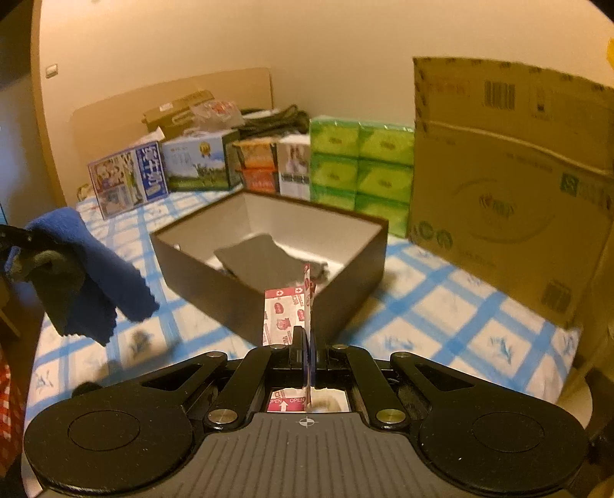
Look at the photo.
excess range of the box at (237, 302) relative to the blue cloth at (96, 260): 99 millimeters
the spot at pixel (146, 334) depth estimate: 413 millimeters
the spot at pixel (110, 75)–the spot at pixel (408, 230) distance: 1811 millimeters
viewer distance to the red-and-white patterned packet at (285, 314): 163 millimeters
